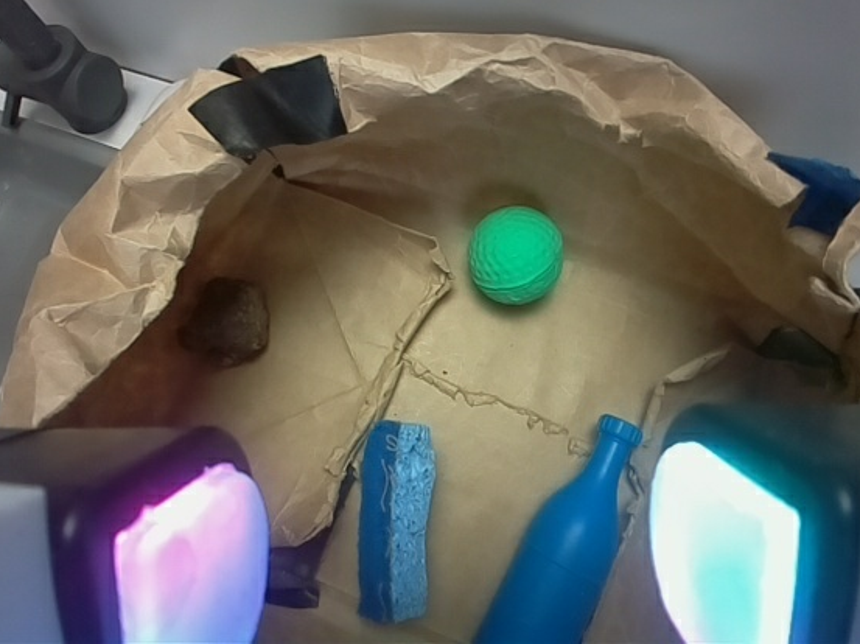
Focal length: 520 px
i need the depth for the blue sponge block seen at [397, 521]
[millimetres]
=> 177 mm
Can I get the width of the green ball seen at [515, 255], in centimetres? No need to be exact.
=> 4 cm
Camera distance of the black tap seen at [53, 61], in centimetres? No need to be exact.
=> 24 cm
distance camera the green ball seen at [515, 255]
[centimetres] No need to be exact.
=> 20 cm
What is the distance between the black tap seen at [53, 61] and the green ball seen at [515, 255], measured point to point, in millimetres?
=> 245 mm
